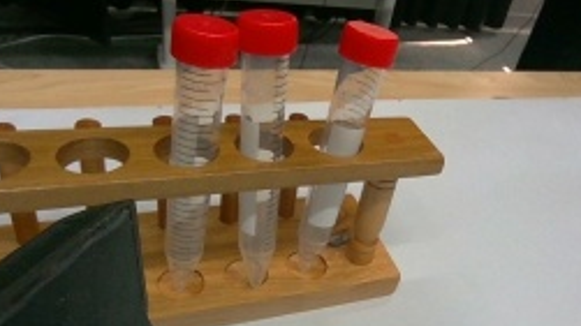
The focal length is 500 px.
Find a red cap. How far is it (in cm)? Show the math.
Position in the image: (204, 33)
Edges: (172, 41), (237, 41)
Span in pixels = 237 - 172 = 65 px
True span ≈ 2.0 cm
Distance = focal length × true span / span in pixels = 500 × 2.0 / 65 = 15.4 cm
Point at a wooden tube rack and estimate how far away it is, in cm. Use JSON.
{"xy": [47, 160], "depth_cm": 16.3}
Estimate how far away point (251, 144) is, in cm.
18.9
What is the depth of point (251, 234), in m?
0.21
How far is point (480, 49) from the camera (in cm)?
239.2
